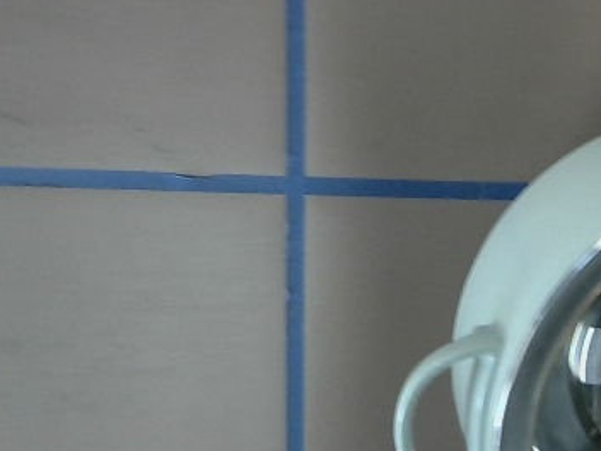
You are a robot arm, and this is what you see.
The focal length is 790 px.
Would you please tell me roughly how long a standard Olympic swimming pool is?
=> A standard Olympic swimming pool is 50 metres long.
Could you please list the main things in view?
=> A grey surface, blue tape lines, and a pale green pot with a lid
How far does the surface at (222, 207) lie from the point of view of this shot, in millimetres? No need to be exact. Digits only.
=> 422
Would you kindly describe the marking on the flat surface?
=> Blue lines forming a cross
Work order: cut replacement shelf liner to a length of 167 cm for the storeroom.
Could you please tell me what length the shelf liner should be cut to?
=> 167 cm
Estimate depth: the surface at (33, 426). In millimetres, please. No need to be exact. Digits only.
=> 461
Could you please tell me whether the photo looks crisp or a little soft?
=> The photo looks a little soft and blurry.
